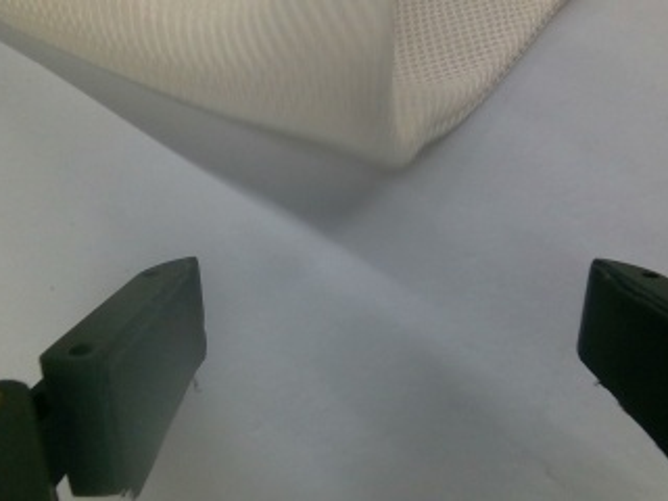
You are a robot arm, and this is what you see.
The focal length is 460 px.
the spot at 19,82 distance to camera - 179 millimetres.
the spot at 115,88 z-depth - 180 millimetres.
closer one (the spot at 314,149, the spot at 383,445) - The spot at 383,445.
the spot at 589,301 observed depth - 89 millimetres.
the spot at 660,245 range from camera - 162 millimetres.
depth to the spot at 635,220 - 166 millimetres.
